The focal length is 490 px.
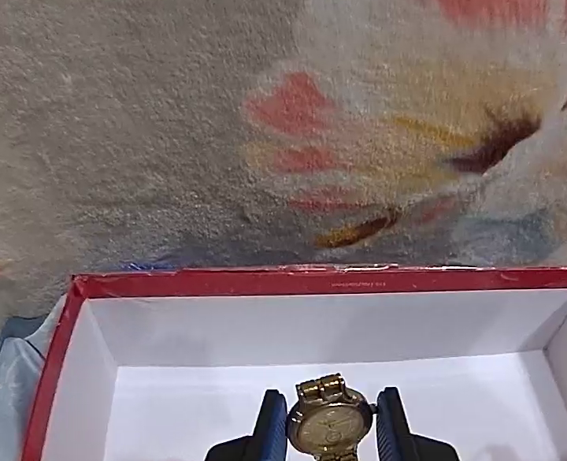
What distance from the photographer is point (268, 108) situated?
241mm

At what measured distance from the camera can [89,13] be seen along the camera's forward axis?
19.7 cm

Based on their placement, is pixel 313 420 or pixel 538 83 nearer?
pixel 313 420

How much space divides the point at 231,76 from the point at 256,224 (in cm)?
10.3

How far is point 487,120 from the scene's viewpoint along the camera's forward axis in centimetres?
24.4

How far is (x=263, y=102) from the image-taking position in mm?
238

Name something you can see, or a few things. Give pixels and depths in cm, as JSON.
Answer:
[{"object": "plush grey blanket", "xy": [141, 25], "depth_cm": 20.5}]

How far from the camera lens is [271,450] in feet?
0.297

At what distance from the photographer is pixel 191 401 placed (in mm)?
295

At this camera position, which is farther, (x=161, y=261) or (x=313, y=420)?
(x=161, y=261)

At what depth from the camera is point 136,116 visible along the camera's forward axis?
24.1 centimetres

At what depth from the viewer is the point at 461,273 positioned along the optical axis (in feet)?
0.868

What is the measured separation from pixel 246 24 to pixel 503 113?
143 mm

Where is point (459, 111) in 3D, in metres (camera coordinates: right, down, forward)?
(0.092, -0.065, 0.240)

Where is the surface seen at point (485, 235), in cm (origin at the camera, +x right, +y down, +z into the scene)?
(14.0, 0.2, 31.7)

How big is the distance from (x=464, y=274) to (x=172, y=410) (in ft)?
0.655

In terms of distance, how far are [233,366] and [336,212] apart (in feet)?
0.403

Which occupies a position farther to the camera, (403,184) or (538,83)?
(403,184)
